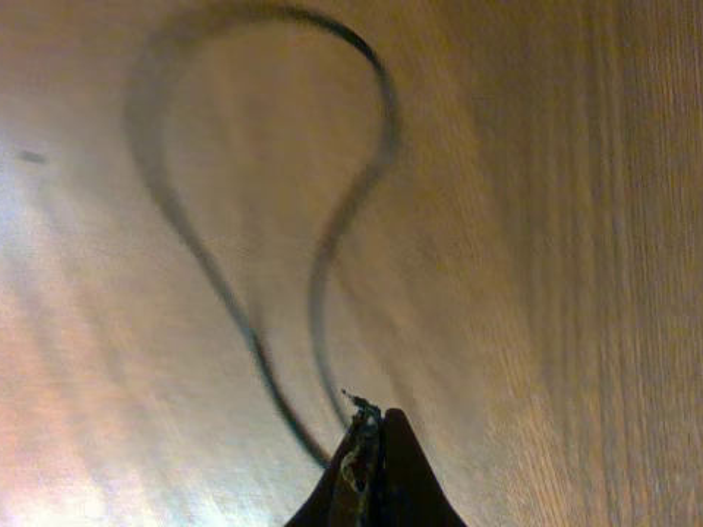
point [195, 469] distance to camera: 9.8in.
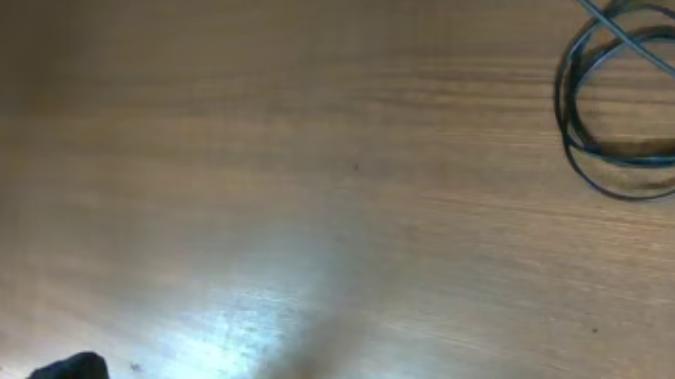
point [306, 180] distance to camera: 21.3in.
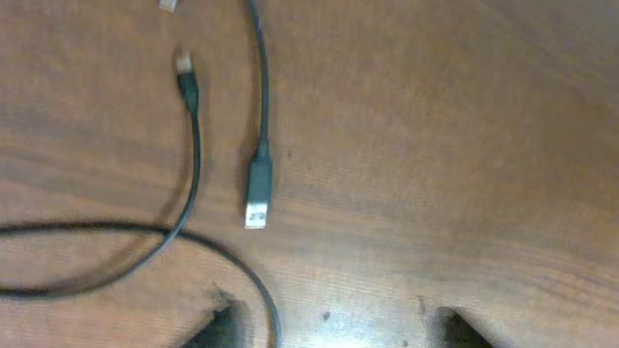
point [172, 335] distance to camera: 10.1in.
